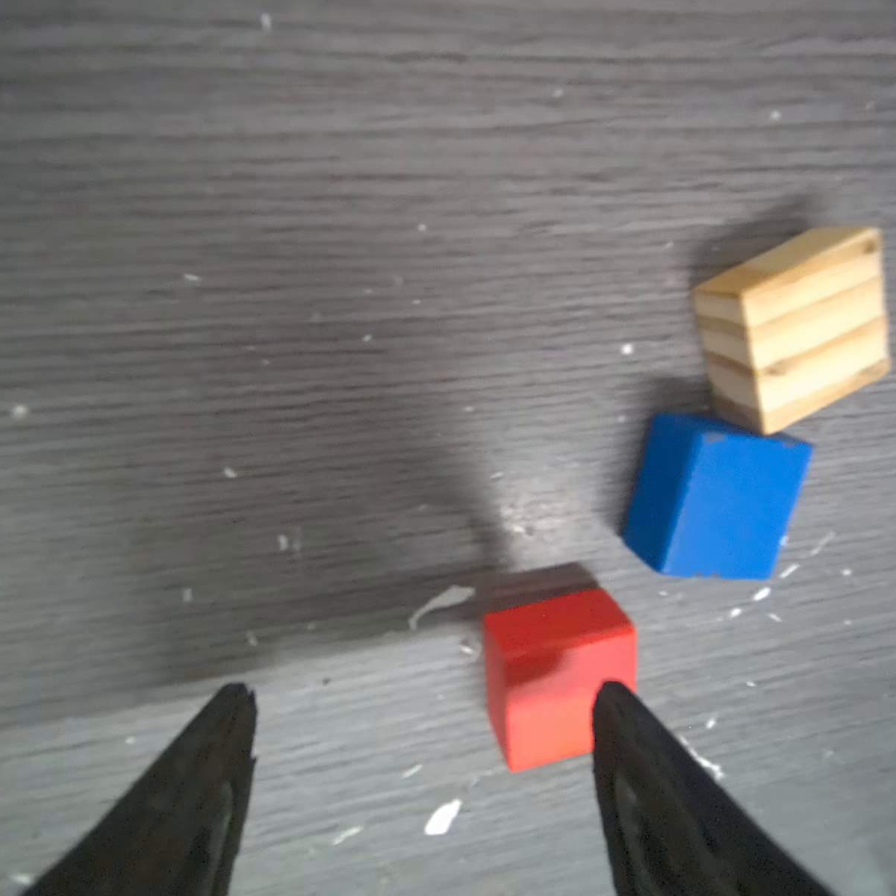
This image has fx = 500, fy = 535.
Sweeping your eyes across from the right edge, would the blue square block @ (720, 477) be seen after or before the midpoint?
Before
Reading this image like a line of Arabic text, which would you reach first, the red square block @ (561, 645) or the blue square block @ (720, 477)?
The blue square block
